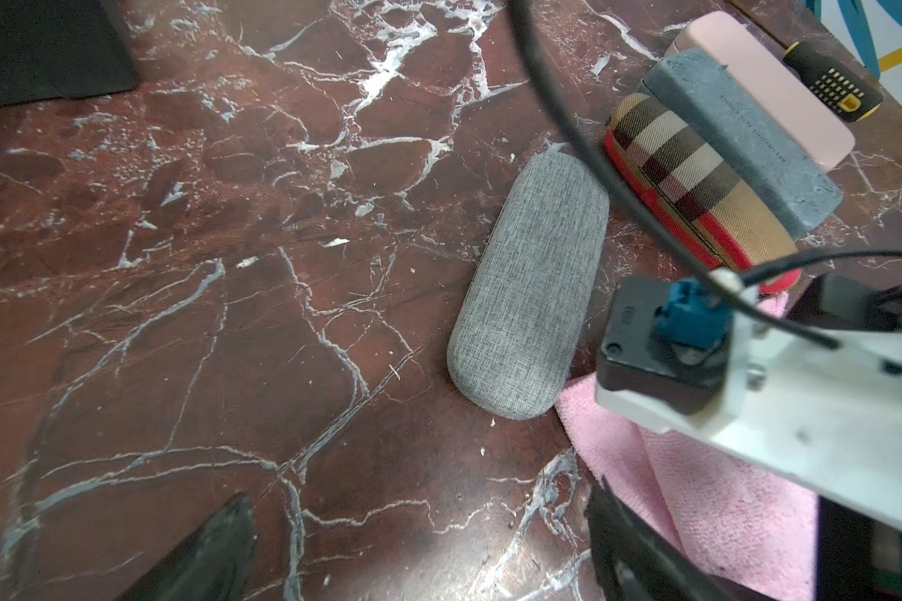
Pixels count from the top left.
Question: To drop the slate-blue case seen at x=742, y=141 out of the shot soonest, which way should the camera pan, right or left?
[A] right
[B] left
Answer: B

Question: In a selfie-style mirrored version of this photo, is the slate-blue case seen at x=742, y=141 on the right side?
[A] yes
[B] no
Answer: B

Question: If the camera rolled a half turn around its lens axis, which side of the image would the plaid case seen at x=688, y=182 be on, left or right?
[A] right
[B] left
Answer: B

